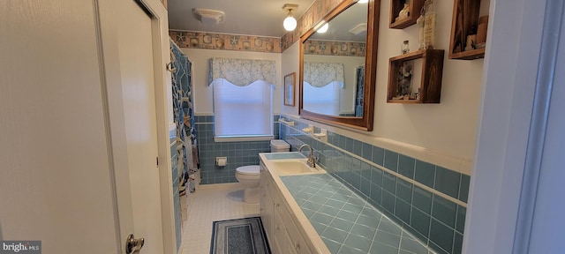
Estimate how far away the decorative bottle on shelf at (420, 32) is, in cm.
100.7
